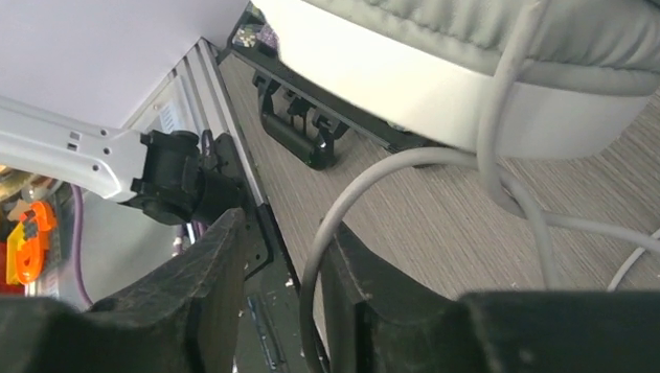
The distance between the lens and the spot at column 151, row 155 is 0.432 meters.
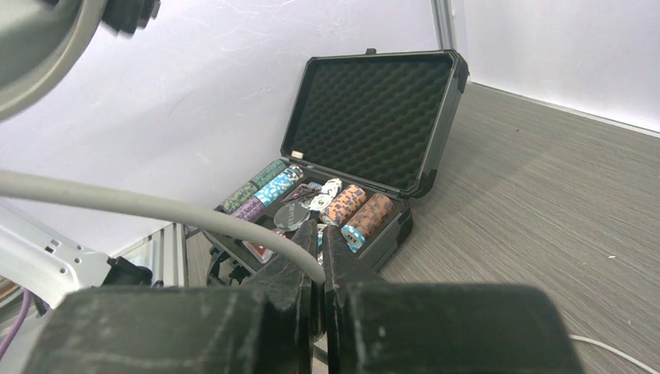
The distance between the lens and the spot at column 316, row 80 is 0.675 meters.
